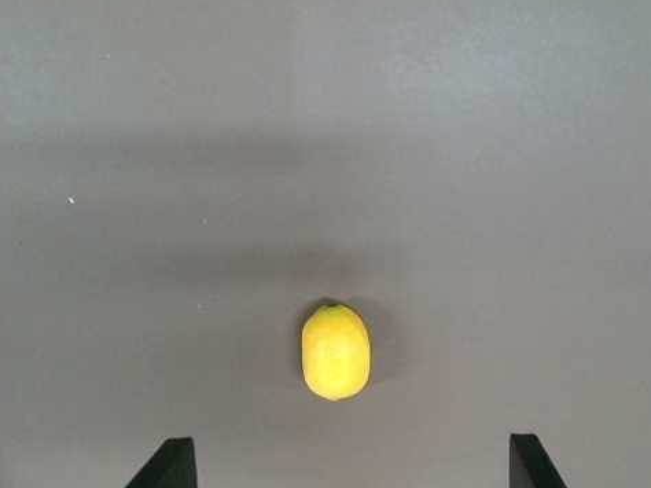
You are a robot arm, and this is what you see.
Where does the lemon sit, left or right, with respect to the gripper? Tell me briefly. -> Looks like left.
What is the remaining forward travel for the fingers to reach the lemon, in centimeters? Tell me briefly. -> Around 28.5 cm forward.
